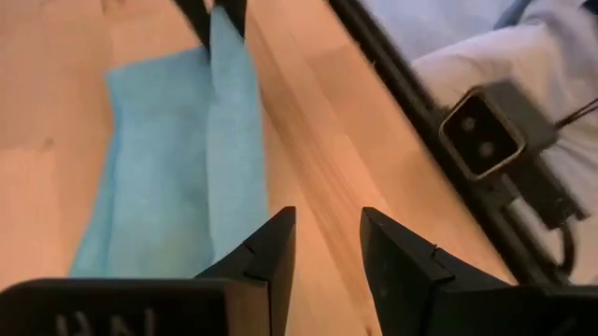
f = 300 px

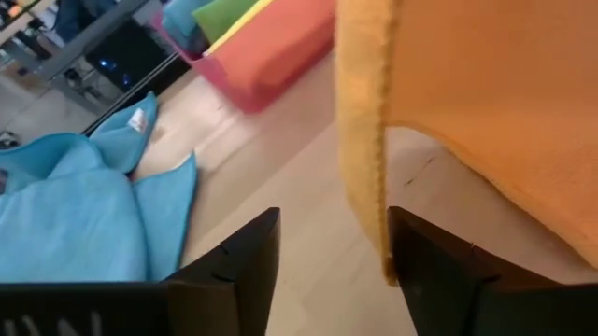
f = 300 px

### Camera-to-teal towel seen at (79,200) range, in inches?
approx. 10.1 inches

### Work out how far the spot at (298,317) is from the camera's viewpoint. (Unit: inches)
approx. 5.9 inches

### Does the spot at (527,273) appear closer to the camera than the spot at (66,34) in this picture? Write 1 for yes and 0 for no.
1

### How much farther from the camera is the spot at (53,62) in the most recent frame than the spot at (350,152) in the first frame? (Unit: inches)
86.7 inches

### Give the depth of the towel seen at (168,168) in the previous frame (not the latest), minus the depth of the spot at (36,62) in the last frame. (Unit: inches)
-90.1 inches

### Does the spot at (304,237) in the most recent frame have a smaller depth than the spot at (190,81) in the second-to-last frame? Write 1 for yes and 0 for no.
1

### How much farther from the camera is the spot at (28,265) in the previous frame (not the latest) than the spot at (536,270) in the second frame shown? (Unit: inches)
2.0 inches

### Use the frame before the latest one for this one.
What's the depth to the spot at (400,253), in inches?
approx. 2.8 inches

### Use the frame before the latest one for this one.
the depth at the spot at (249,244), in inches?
approx. 3.0 inches

